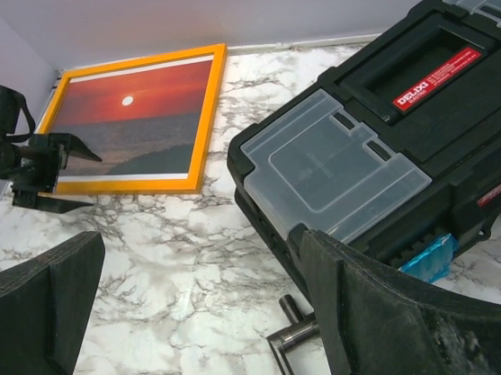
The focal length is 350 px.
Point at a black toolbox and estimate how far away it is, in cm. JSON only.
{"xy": [380, 158], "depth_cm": 30.3}
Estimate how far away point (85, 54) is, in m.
0.880
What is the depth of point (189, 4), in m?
0.674
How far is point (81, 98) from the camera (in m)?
0.830
